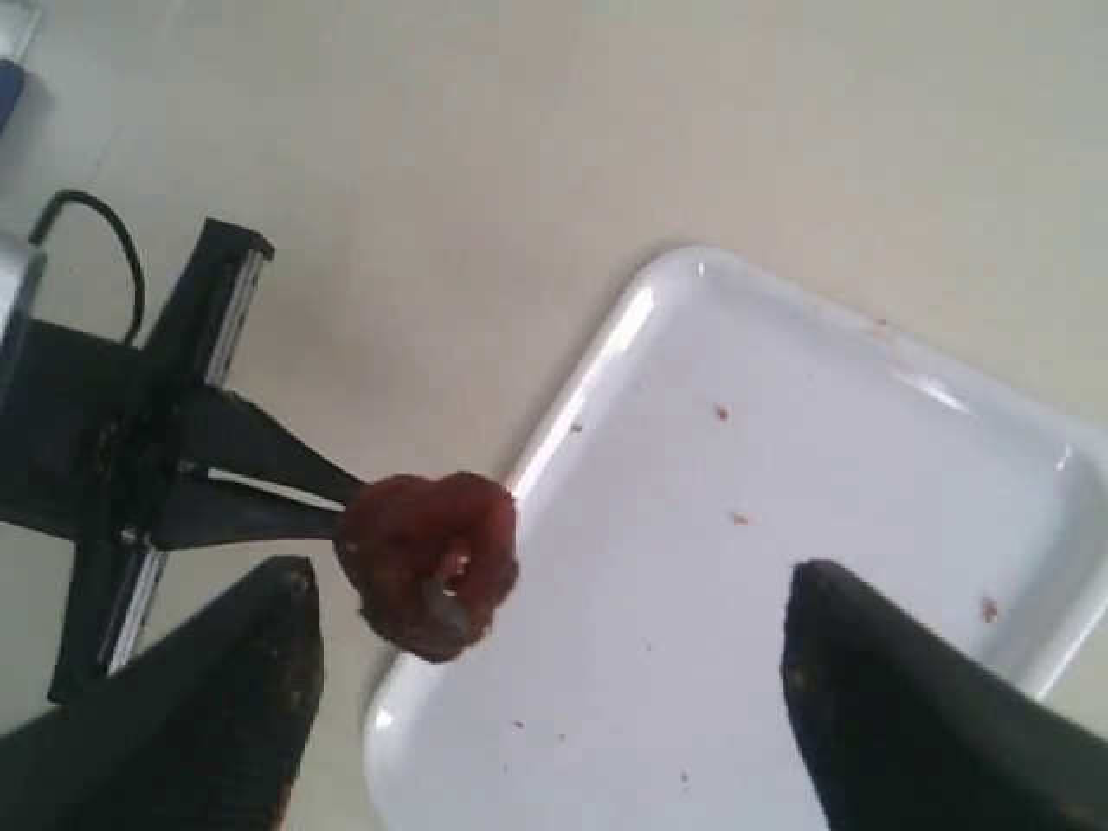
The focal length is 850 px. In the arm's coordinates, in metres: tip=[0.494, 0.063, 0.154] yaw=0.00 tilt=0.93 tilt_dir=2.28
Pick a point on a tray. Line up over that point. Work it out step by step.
Tray: pixel (745, 428)
Spot straight below the gripper: (929, 634)
Gap right in the image: about -0.054 m
Gap up in the image: about 0.068 m
Image right, in the arm's axes = (cos(yaw), sin(yaw)) = (cos(0.00), sin(0.00)) = (1.000, 0.000)
Image up, in the arm's axes = (-sin(yaw), cos(yaw)) = (0.000, 1.000)
Move = gap right * image right + gap up * image up = -0.054 * (1.000, 0.000) + 0.068 * (0.000, 1.000) = (-0.054, 0.068) m
Goal = tip + move = (0.494, 0.063) + (-0.054, 0.068) = (0.440, 0.131) m
Length of the move = sqrt((-0.054)^2 + 0.068^2) = 0.087 m
Lined up to begin with (within 0.02 m)? 0.087 >= 0.02, so no
